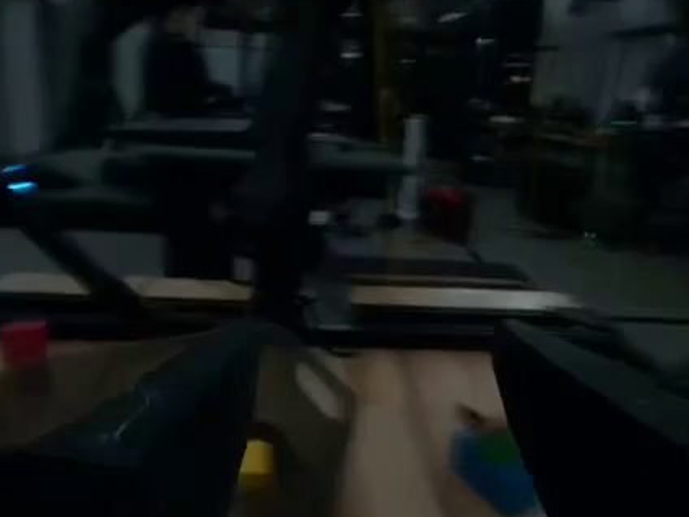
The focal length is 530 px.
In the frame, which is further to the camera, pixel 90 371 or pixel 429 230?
pixel 429 230

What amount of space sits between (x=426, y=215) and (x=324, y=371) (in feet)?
11.453

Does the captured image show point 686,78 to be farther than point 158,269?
Yes

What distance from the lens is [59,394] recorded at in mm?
338

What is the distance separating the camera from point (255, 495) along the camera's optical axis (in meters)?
0.286

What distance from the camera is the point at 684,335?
2714mm

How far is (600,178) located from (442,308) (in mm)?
4373

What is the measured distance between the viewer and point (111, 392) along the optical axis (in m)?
0.358

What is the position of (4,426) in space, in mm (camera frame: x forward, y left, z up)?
(295, 195, -96)

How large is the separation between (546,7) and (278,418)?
5083 mm

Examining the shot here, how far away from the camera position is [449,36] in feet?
15.490

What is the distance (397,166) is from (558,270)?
2985mm

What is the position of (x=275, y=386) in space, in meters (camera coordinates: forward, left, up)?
(0.400, 0.053, -0.097)

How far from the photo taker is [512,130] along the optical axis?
4755 millimetres

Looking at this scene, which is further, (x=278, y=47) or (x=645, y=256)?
(x=645, y=256)

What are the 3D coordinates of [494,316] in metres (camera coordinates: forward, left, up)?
(0.621, -0.175, -0.067)

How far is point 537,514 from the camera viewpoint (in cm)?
35.0

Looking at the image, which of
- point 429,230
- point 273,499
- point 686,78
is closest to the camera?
point 273,499

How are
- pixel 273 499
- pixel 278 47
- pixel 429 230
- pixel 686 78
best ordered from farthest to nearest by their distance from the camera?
1. pixel 686 78
2. pixel 429 230
3. pixel 278 47
4. pixel 273 499

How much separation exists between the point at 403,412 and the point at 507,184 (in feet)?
15.292

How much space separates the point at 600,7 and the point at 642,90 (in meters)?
0.803

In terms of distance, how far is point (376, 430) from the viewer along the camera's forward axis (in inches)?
16.69

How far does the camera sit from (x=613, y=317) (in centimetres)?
284.8
